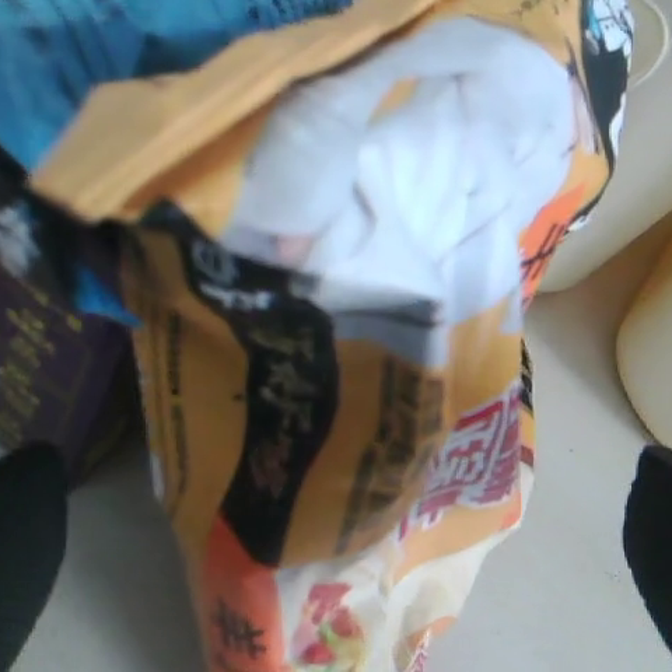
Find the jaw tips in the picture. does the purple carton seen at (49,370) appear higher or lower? higher
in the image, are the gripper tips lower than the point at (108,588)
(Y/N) N
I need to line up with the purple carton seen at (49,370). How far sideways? left by 5.8 centimeters
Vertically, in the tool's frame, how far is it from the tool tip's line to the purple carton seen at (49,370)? up by 1.5 centimeters
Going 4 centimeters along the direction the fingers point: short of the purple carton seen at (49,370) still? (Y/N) N
